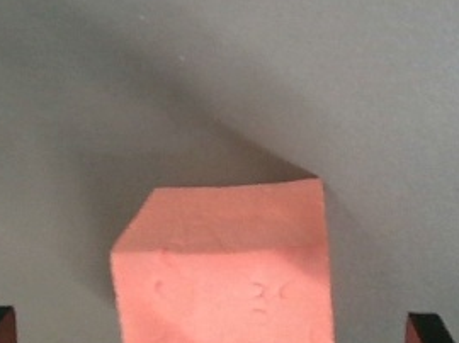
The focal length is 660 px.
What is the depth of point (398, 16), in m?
0.224
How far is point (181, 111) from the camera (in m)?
0.236
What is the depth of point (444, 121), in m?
0.229
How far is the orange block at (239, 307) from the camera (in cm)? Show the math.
Actual size ≈ 5.9 cm
Opposite edges: (119, 315), (331, 301)
Size in pixels = √((331 − 119)² + (315 − 301)²) = 212 px
Distance from the camera = focal length × actual size ÷ size in pixels = 660 × 5.9 ÷ 212 = 18.4 cm
